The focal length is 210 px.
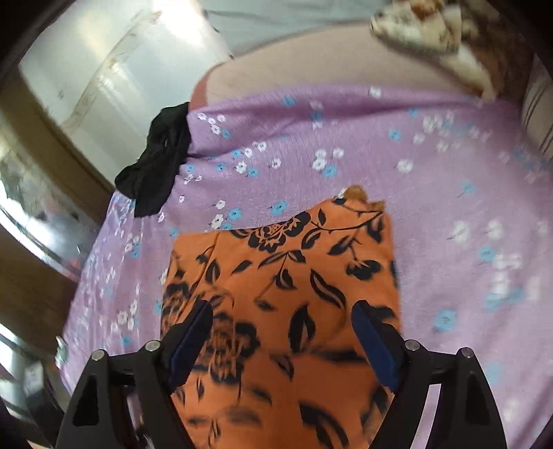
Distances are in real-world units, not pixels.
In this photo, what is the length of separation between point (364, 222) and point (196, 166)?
0.381m

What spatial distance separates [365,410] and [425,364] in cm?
8.4

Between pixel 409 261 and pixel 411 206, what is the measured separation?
0.069m

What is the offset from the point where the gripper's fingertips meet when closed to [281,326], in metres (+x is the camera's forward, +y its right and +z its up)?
(0.035, -0.002, -0.031)

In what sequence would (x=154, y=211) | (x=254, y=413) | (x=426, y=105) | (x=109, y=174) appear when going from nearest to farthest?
(x=254, y=413) < (x=426, y=105) < (x=154, y=211) < (x=109, y=174)

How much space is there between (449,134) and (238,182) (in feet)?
1.258

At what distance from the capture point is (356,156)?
272 mm

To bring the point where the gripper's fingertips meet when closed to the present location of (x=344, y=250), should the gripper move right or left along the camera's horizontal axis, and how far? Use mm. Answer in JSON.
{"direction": "right", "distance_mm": 53}

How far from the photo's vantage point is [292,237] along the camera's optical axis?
0.213m

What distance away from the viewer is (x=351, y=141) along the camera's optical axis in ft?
0.940

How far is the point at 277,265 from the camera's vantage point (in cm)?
19.9

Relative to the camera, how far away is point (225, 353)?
0.551ft

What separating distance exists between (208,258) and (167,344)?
0.532ft

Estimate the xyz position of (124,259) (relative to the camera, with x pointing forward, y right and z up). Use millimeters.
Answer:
(402, -368, -38)

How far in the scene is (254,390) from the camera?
14.2cm

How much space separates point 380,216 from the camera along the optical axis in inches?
7.54

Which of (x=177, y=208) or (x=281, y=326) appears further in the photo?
(x=177, y=208)

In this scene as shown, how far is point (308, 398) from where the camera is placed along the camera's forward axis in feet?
0.409

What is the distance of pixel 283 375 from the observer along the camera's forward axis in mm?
142

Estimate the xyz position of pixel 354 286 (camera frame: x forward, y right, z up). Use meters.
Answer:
(0.162, 0.057, -0.034)

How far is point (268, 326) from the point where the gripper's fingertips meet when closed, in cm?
5.3

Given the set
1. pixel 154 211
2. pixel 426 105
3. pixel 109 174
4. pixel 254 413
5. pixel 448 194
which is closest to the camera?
pixel 254 413

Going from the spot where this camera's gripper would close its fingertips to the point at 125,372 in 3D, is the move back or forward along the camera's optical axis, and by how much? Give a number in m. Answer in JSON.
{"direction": "back", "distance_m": 0.074}

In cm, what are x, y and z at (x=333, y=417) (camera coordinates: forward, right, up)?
(11.0, 3.5, -12.1)

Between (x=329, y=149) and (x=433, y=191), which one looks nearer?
(x=433, y=191)

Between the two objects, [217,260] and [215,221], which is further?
[215,221]

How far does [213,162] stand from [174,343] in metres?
0.400
